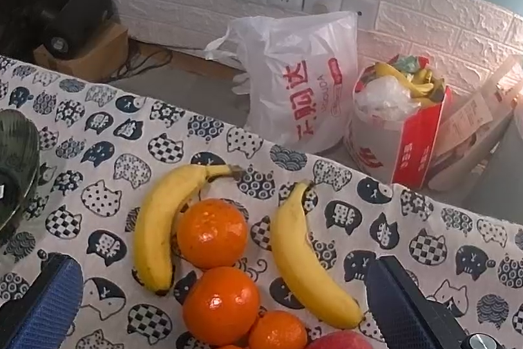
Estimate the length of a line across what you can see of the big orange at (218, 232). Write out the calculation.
Actual span: about 6.5 cm
Edges: (174, 240), (247, 227)
Apparent span = sqrt((247 - 174)^2 + (240 - 227)^2) = 74 px
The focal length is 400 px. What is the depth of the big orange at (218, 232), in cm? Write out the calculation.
Depth = focal length * actual span / apparent span = 400 * 6.5 / 74 = 35.1 cm
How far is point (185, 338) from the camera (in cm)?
32.4
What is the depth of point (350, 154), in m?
0.865
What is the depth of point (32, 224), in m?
0.374
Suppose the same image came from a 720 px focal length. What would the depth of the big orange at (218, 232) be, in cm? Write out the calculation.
Depth = focal length * actual span / apparent span = 720 * 6.5 / 74 = 63.2 cm
